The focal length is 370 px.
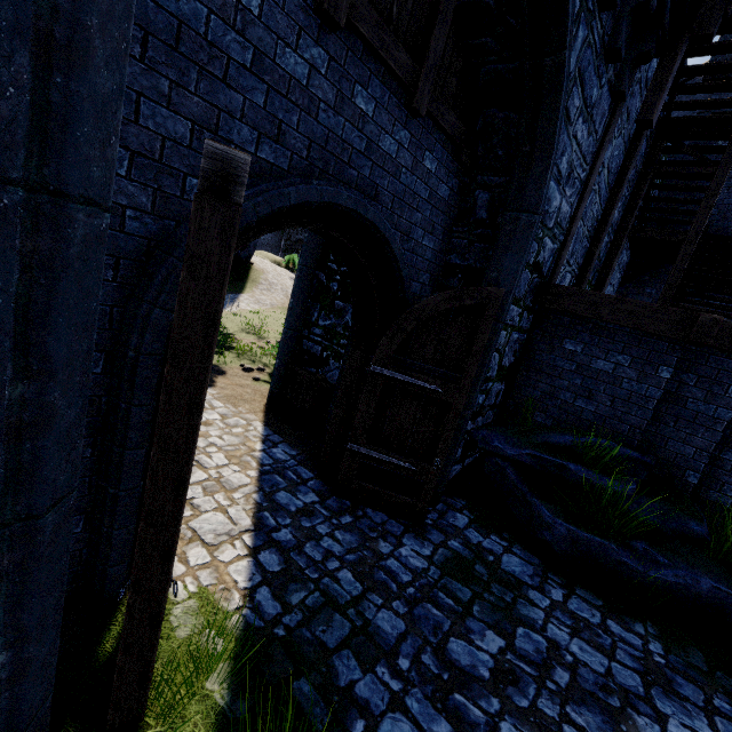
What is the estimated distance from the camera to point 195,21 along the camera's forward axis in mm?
2383

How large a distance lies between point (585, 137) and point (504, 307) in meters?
3.28

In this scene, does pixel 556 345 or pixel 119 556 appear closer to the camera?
pixel 119 556

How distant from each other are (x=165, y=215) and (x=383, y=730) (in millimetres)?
4150

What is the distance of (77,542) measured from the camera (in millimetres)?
2975

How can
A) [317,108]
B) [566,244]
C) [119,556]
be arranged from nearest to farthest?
[119,556]
[317,108]
[566,244]

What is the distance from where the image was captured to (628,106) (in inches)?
273

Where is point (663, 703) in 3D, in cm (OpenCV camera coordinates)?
(272, 308, 334)

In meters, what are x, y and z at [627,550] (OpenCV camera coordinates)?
(3.41, 2.41, 4.78)

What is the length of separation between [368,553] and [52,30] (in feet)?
16.1

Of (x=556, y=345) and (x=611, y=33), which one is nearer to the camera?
(x=611, y=33)

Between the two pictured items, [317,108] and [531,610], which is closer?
[317,108]

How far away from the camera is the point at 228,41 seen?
8.40ft

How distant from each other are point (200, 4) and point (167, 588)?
3676mm

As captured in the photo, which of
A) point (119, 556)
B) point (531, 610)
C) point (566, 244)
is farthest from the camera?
point (566, 244)

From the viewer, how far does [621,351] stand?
6.37 metres

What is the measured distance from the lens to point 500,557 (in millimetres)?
4965

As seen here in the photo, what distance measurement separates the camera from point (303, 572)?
13.1 feet

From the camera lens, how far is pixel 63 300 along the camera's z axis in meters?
1.41

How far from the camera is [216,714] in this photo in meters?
2.58

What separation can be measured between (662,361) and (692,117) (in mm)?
7177

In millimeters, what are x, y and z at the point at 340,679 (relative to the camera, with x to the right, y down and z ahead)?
(-213, 2595, 3025)

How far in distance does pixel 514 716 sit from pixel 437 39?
6.35m
